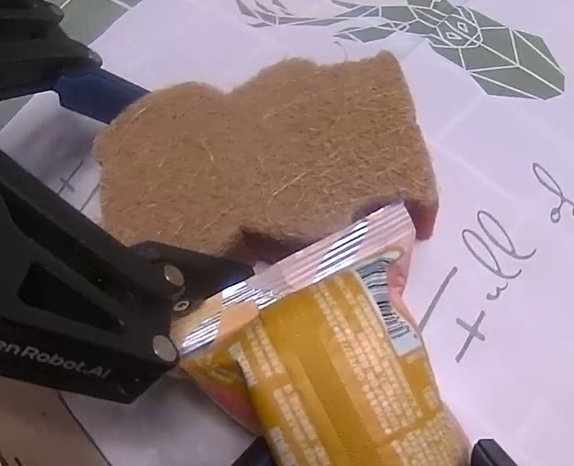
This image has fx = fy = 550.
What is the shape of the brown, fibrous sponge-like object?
Roughly rectangular with wavy edges
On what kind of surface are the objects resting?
The objects rest on a pale surface decorated with handwritten-style lettering and a geometric drawing.
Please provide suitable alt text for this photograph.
Black robotic gripper jaws beside a shiny yellow packet and a brown, fibrous sponge-like object on a pale printed surface.
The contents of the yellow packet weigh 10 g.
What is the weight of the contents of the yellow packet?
The contents of the yellow packet weigh 10 g.
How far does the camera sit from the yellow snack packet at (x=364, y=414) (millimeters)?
133
